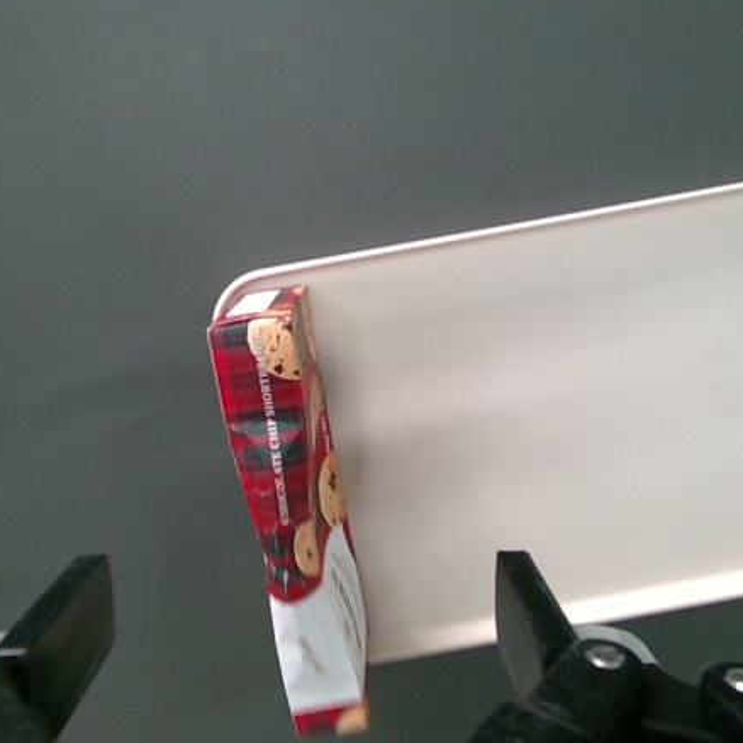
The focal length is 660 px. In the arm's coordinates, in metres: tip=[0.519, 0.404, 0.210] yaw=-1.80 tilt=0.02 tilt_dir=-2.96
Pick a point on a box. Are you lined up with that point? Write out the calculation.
Box: pixel (290, 521)
Spot straight below the gripper: (311, 449)
Gap right in the image: about -0.008 m
Gap up in the image: about -0.026 m
Image right, in the arm's axes = (cos(yaw), sin(yaw)) = (cos(-1.80), sin(-1.80)) = (-0.227, -0.974)
Image up, in the arm's axes = (-sin(yaw), cos(yaw)) = (0.974, -0.227)
Move = gap right * image right + gap up * image up = -0.008 * (-0.227, -0.974) + (-0.026) * (0.974, -0.227) = (-0.024, 0.014) m
Target = tip + move = (0.519, 0.404) + (-0.024, 0.014) = (0.495, 0.418) m
Length of the move = sqrt((-0.024)^2 + 0.014^2) = 0.028 m
Lined up (within 0.02 m)? 0.028 >= 0.02, so no
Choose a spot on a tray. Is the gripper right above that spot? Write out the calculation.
Tray: pixel (613, 423)
Spot straight below the gripper: (311, 449)
Gap right in the image: about 0.155 m
Gap up in the image: about -0.025 m (measured in the arm's xy plane; from this camera angle, the point appears above the landing spot)
Image right, in the arm's axes = (cos(yaw), sin(yaw)) = (cos(-1.80), sin(-1.80)) = (-0.227, -0.974)
Image up, in the arm's axes = (-sin(yaw), cos(yaw)) = (0.974, -0.227)
Move = gap right * image right + gap up * image up = 0.155 * (-0.227, -0.974) + (-0.025) * (0.974, -0.227) = (-0.060, -0.145) m
Target = tip + move = (0.519, 0.404) + (-0.060, -0.145) = (0.459, 0.259) m
Length of the move = sqrt((-0.060)^2 + (-0.145)^2) = 0.157 m
Lined up (within 0.02 m)? 0.157 >= 0.02, so no
